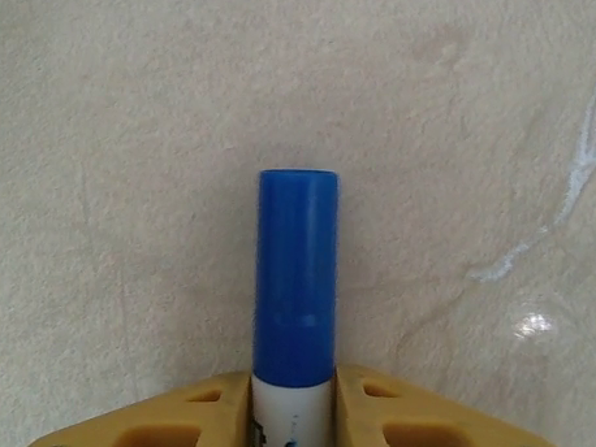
Q1. What's the camera's distance to the surface at x=301, y=198? Give it in inches.
A1. Somewhere near 3.0 inches.

Q2. please estimate depth for the blue-capped white marker seen at x=296, y=289
Give it in inches.
A2. Estimated at 3.1 inches.

Q3. Estimate the camera's range to the surface at x=60, y=126. Give it in inches.
A3. It's roughly 3.5 inches from the lens.

Q4. Is the gap between the camera and the surface at x=124, y=63 smaller than 5 inches?
A4. Yes

Q5. how far away is the surface at x=307, y=33 from the camera in this shot
Give it in inches.
A5. It's about 3.4 inches away.

Q6. What is the depth value of the surface at x=493, y=22? Give it in inches.
A6. It's about 3.3 inches away.

Q7. What is the direct line distance between the blue-capped white marker seen at x=296, y=289 and the surface at x=301, y=198? Give it in inches.
A7. I get 0.5 inches.

